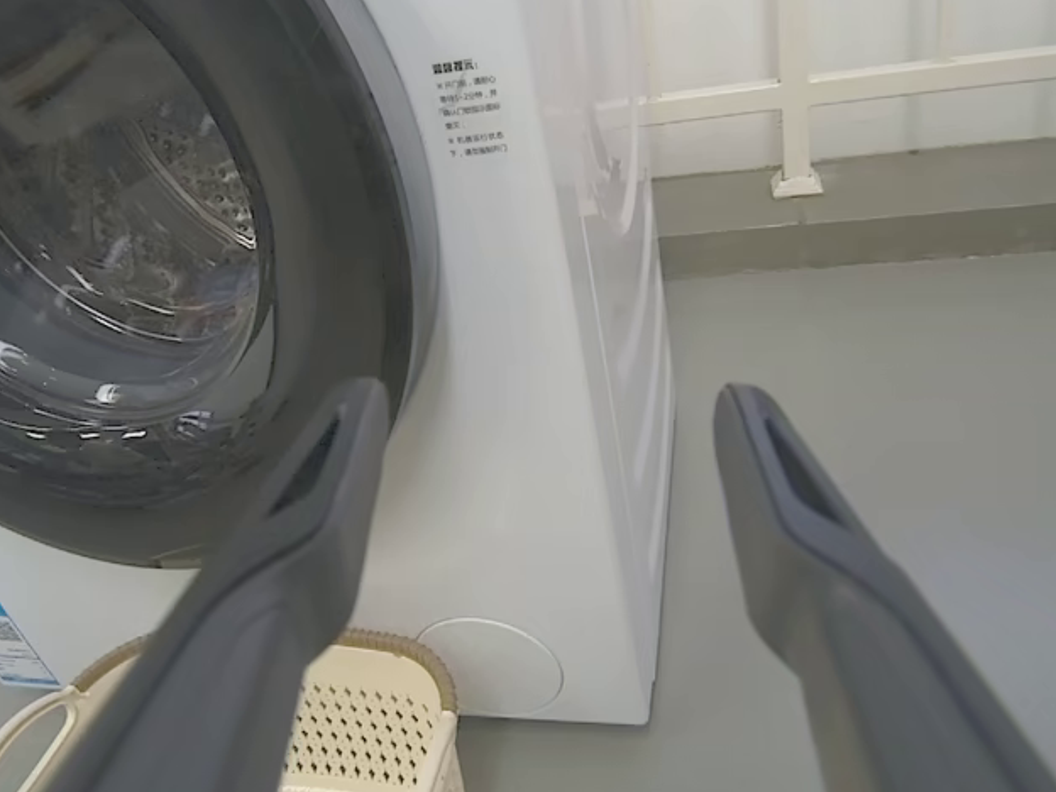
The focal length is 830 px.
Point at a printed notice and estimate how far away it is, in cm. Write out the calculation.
Location: (469, 104)
Endpoints: (462, 60), (479, 156)
Span in pixels = √((479 − 462)² + (156 − 60)²) = 97 px
True span ≈ 4.5 cm
Depth = focal length × true span / span in pixels = 830 × 4.5 / 97 = 38.5 cm
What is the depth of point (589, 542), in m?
0.481
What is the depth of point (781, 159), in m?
1.222
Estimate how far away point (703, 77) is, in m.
1.185
